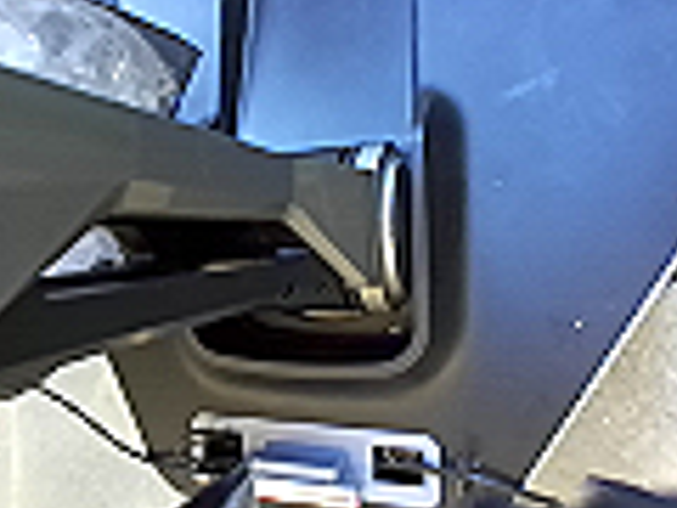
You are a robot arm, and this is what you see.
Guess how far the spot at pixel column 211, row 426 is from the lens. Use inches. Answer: 18.4 in.
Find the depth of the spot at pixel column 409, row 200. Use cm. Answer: The camera is 35.5 cm from the spot at pixel column 409, row 200.
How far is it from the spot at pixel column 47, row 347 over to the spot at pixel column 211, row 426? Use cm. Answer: Roughly 35.1 cm in a straight line.
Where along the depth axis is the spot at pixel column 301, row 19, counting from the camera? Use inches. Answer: Roughly 18.6 in.
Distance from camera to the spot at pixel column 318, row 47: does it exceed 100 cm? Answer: No
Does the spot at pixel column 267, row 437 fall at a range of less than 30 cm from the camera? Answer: No
